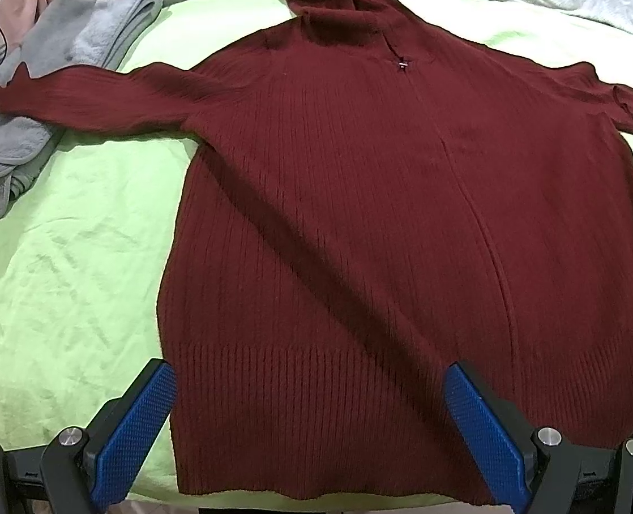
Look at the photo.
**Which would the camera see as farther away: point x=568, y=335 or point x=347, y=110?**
point x=347, y=110

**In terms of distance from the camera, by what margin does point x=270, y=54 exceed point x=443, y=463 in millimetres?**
approximately 226mm

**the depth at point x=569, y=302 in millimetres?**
approximately 185mm

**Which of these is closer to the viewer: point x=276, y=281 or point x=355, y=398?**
point x=355, y=398

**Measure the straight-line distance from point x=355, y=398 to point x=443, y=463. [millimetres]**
approximately 66mm

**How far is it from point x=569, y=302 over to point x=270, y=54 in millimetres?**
approximately 414mm

